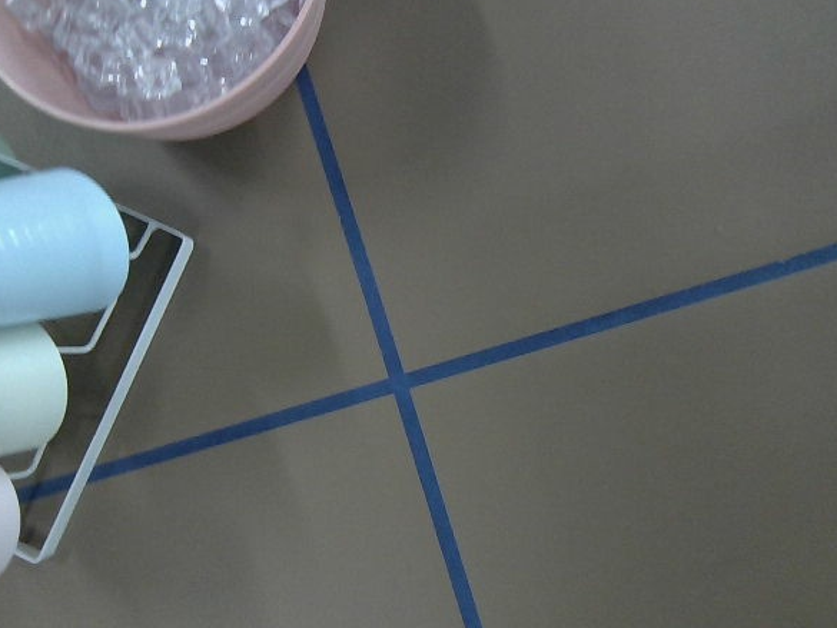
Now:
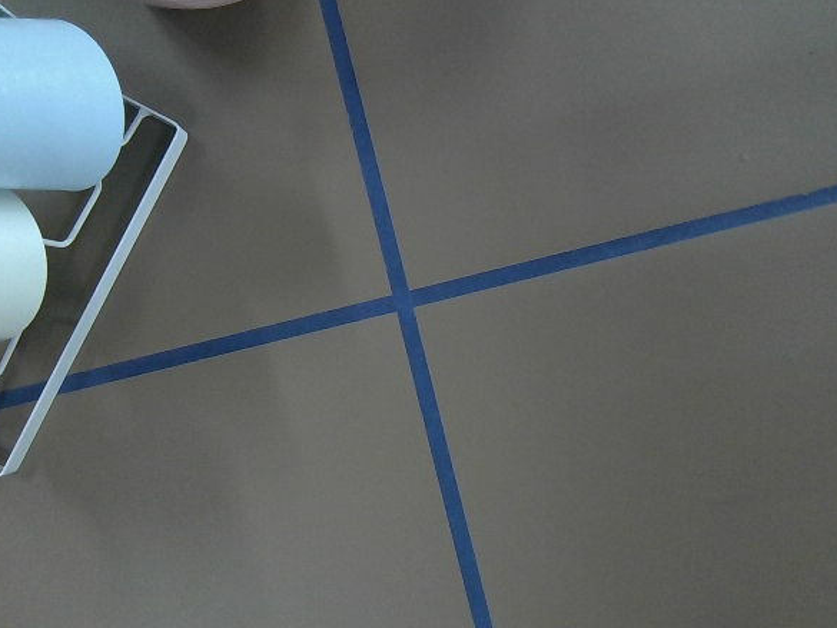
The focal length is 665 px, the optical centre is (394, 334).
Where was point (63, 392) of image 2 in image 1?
[92, 481]
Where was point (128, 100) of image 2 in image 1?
[138, 219]
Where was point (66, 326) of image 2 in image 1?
[93, 422]
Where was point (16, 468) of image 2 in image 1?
[52, 553]
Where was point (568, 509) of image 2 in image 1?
[567, 578]
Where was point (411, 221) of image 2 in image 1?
[401, 308]
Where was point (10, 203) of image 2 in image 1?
[30, 335]
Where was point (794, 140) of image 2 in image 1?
[768, 210]
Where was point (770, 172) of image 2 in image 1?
[745, 242]
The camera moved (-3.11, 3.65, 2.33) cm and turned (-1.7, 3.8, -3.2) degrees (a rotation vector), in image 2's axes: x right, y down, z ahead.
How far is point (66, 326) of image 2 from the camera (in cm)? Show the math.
In image 1: (93, 422)
Lens distortion: small
With the camera's turn undone = (93, 422) rotated by (1.7, -3.8, 3.2) degrees = (35, 386)
Shift in y = 386 - 326 = 60 px
Pixels from centre = 386 - 334 = 52 px
Depth = (focal length * move down - pixels from centre * move ahead) / shift = (665 * 3.65 - 52 * 2.33) / 60 = (2427.25 - 121.16) / 60 = 2306.09 / 60 = 38.4 cm
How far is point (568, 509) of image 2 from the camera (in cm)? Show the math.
In image 1: (567, 578)
Lens distortion: small
With the camera's turn undone = (567, 578) rotated by (1.7, -3.8, 3.2) degrees = (506, 560)
Shift in x = 506 - 568 = -62 px
Pixels from centre = 506 - 394 = 112 px
Depth = (focal length * move right - pixels from centre * move ahead) / shift = (665 * (-3.11) - 112 * 2.33) / (-62) = (-2068.15 - 260.96) / (-62) = -2329.11 / (-62) = 37.6 cm
